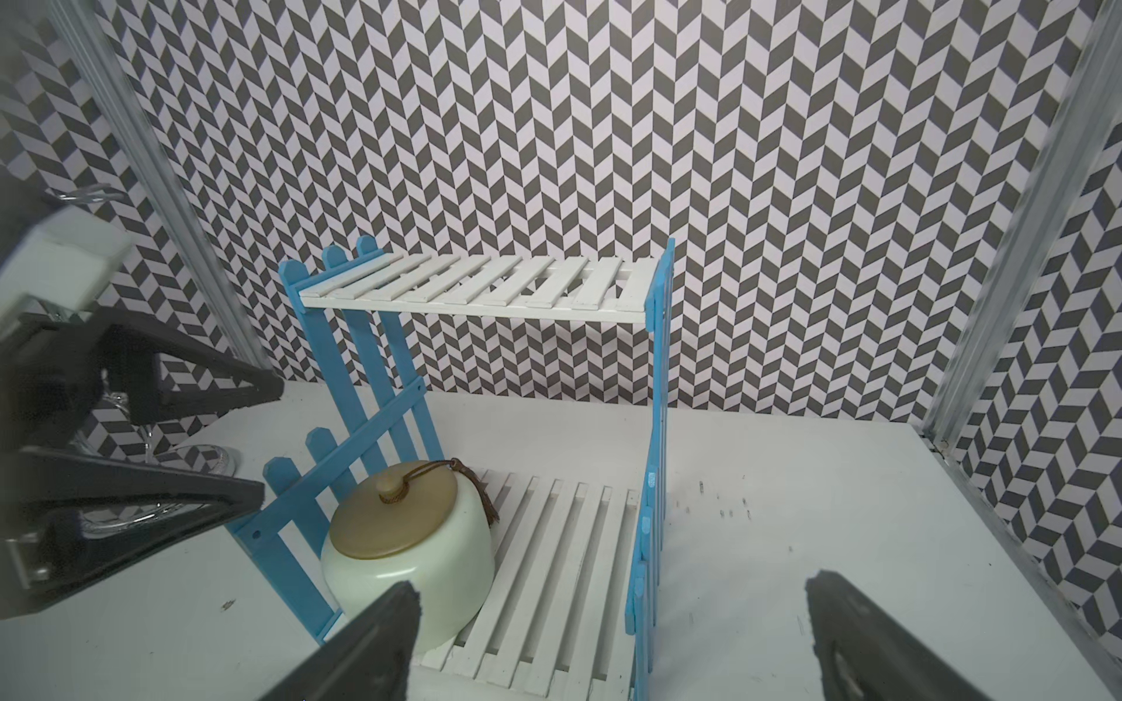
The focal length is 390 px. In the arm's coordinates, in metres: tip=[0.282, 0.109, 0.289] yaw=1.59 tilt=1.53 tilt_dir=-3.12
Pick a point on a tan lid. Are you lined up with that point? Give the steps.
Tan lid: pixel (376, 529)
Where the gripper would land if lowered vertically: below the image
Error right in the image ≈ -0.182 m
Error up in the image ≈ 0.157 m
Image right, in the arm's axes = (cos(yaw), sin(yaw)) = (cos(1.59), sin(1.59)) = (-0.019, 1.000)
Image up, in the arm's axes = (-sin(yaw), cos(yaw)) = (-1.000, -0.019)
Move = error right * image right + error up * image up = -0.182 * (-0.019, 1.000) + 0.157 * (-1.000, -0.019) = (-0.154, -0.185) m
Goal = tip + move = (0.282, 0.109) + (-0.154, -0.185) = (0.128, -0.076) m
Distance to move = sqrt((-0.154)^2 + (-0.185)^2) = 0.241 m
Lined up (within 0.02 m)? 0.241 >= 0.02, so no
